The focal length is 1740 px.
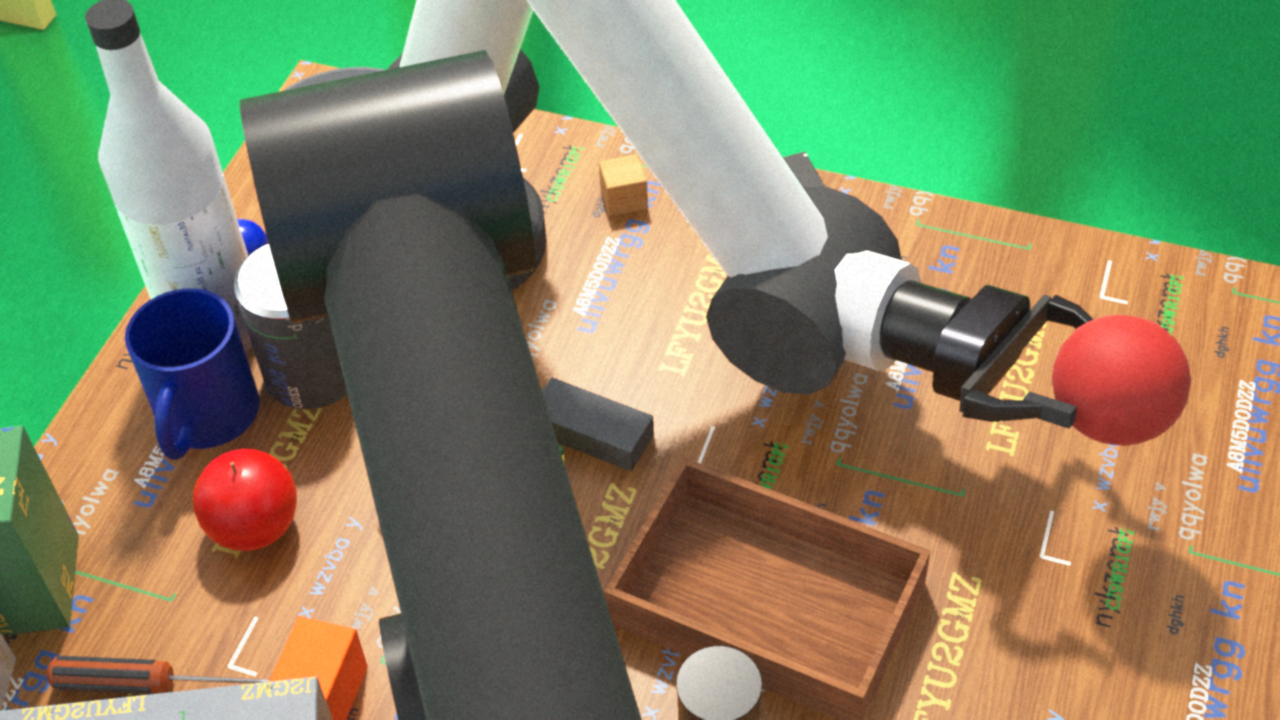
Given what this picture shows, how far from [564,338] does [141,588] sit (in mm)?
352

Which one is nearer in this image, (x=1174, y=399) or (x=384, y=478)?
(x=384, y=478)

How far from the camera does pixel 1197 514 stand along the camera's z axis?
1.183 m

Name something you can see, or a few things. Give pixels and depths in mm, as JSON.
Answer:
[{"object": "block", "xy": [598, 424], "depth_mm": 1220}, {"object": "screwdriver", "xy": [121, 675], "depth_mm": 1108}]

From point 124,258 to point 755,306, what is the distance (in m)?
1.279

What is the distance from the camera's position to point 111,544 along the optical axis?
47.15 inches

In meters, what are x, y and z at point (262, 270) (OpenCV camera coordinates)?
(-0.262, -0.062, 1.206)

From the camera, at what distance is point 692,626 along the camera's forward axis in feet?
3.596

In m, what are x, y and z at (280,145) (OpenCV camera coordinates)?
(-0.141, -0.084, 0.683)

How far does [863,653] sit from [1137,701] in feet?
0.569

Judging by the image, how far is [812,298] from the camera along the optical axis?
44.92 inches

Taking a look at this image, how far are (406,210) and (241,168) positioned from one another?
78.9 centimetres

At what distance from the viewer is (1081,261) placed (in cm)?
133.3

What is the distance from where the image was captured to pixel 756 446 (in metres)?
1.232

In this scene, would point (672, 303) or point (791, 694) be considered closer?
point (791, 694)

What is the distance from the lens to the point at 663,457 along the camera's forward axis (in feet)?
4.031

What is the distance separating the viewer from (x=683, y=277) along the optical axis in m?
1.336

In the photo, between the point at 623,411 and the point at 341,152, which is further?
the point at 623,411
